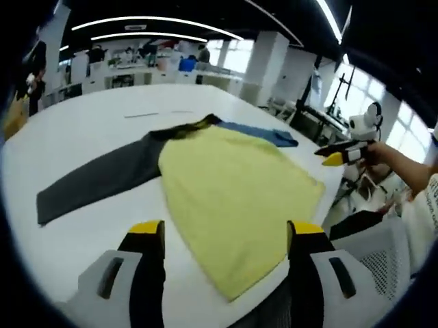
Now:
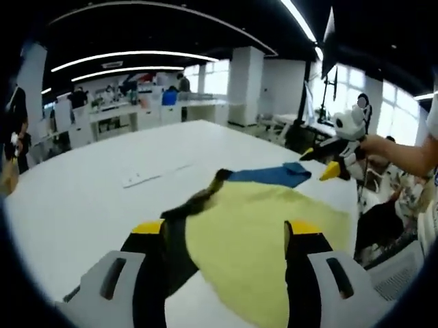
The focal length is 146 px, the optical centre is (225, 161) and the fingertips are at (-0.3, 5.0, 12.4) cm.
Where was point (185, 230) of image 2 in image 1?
[164, 147]
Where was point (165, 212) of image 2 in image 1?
[151, 131]
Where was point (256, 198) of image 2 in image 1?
[238, 142]
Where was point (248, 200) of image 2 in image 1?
[230, 142]
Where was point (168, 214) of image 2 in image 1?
[153, 133]
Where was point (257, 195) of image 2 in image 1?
[239, 140]
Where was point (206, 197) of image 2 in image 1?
[191, 130]
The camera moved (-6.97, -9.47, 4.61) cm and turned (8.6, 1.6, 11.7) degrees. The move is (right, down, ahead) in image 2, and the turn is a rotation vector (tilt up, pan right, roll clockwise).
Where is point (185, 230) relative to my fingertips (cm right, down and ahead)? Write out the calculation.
In image 1: (164, 147)
Lens distortion: too large to triangulate
Depth by eye ≈ 26.4 cm
Right of the camera ≈ -8.0 cm
Down from the camera ≈ 14.1 cm
Offset = (right, down, depth) - fingertips = (-8.0, 14.1, 26.4) - (-0.3, 5.0, 12.4) = (-7.7, 9.1, 14.0) cm
Between the fingers? no
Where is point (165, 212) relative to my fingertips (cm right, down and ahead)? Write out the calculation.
In image 1: (151, 131)
Lens distortion: too large to triangulate
Depth by eye ≈ 28.1 cm
Right of the camera ≈ -12.9 cm
Down from the camera ≈ 11.0 cm
Offset = (right, down, depth) - fingertips = (-12.9, 11.0, 28.1) - (-0.3, 5.0, 12.4) = (-12.6, 6.0, 15.7) cm
Between the fingers? no
